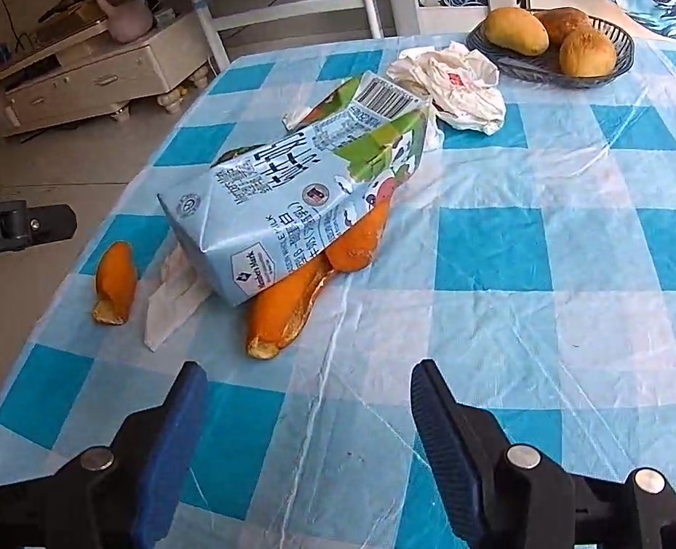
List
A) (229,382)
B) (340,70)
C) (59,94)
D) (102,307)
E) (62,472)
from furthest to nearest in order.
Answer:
(59,94), (340,70), (102,307), (229,382), (62,472)

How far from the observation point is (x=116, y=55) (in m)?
1.298

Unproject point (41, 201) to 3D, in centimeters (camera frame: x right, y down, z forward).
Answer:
(-104.7, -25.7, 132.2)

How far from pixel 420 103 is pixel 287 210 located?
0.084m

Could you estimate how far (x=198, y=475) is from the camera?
0.158m

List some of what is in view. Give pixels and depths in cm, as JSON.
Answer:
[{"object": "milk carton", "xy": [294, 203], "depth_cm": 17.0}, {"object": "tablecloth", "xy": [562, 239], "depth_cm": 19.9}, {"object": "paper napkin", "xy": [169, 294], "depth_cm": 22.7}]

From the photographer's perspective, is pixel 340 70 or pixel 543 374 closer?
pixel 543 374

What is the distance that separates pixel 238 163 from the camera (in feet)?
0.570

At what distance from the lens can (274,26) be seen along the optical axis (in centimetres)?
148.5

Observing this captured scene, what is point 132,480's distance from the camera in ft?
0.220

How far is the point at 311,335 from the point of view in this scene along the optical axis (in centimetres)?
19.4

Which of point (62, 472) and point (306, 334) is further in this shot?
point (306, 334)

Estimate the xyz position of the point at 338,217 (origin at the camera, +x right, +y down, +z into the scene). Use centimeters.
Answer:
(0.0, -2.3, 18.3)

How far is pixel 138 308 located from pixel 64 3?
1911mm

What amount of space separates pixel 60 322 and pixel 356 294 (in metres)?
0.178

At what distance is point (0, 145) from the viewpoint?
201.9cm

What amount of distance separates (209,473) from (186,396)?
8.1cm

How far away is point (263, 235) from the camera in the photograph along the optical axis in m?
0.163
